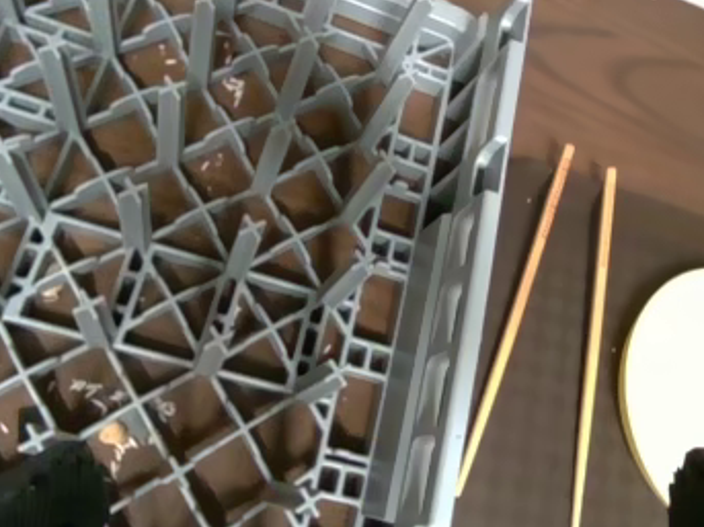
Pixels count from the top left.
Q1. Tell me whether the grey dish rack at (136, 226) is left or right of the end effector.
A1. Left.

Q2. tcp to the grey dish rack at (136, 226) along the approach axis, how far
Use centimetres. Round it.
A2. 22 cm.

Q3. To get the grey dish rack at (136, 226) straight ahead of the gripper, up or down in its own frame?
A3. Down.

